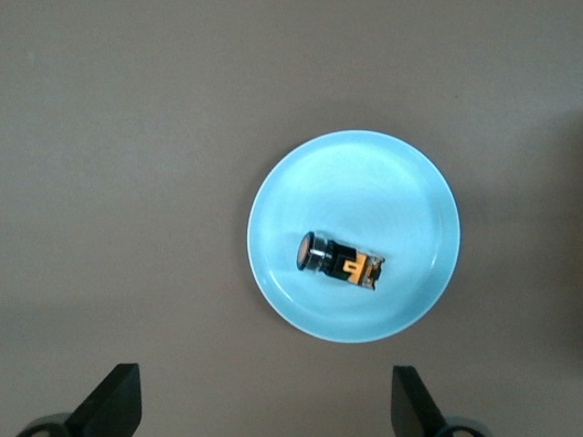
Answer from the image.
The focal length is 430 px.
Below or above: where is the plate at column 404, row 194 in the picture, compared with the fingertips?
The plate at column 404, row 194 appears above the fingertips in the picture.
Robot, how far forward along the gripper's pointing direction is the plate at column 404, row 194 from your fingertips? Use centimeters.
22.7 cm along the approach axis.
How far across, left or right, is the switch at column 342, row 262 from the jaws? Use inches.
Best guess: 2.0 in right.
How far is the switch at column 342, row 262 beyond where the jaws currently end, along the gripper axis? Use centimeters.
It's 19.2 cm.
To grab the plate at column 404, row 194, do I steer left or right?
Should be right.
